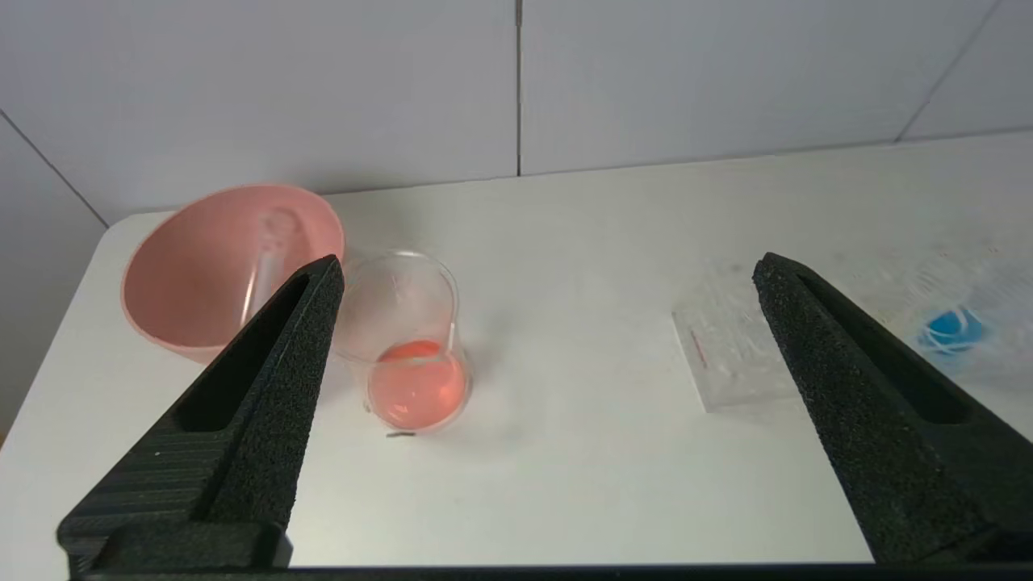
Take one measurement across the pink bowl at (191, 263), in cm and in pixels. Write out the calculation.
Real span ≈ 14.9 cm
Edge pixels: (136, 329), (316, 194)
Apparent span = √((316 - 136)² + (329 - 194)²) = 225 px
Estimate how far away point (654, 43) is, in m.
0.417
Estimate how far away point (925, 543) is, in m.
0.069
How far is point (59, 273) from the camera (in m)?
0.542
